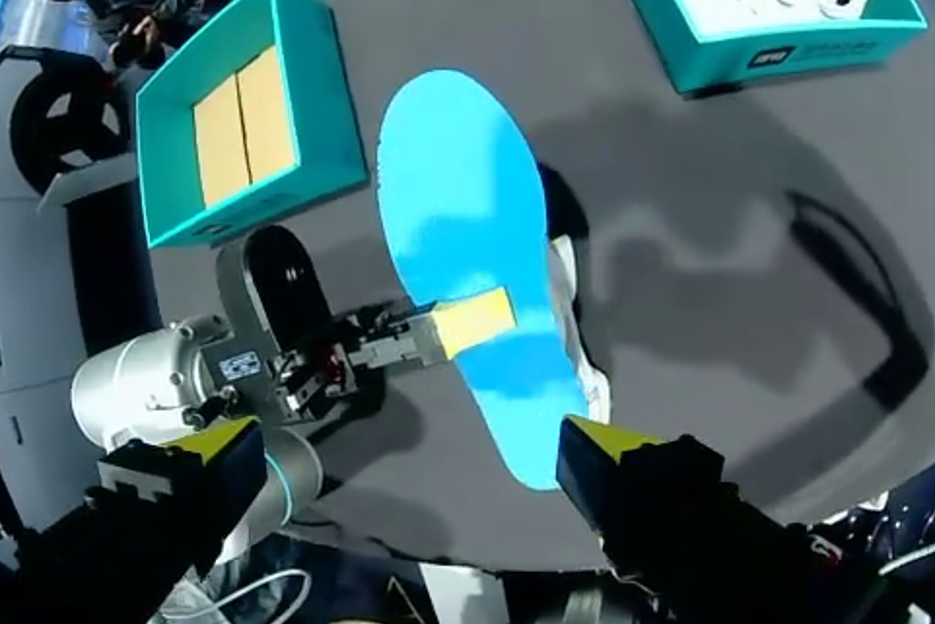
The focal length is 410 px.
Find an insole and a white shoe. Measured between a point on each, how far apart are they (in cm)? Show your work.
Insole: at (461, 197), depth ≈ 20.9 cm
White shoe: at (599, 403), depth ≈ 41.1 cm
Difference across the image ≈ 25.9 cm
Depth difference = 41.1 - 20.9 = 20.2 cm
Straight-line distance = √(difference across the image² + depth difference²) = √(25.9² + 20.2²) = 32.8 cm
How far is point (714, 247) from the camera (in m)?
0.361
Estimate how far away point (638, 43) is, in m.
0.368
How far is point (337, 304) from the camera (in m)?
0.589
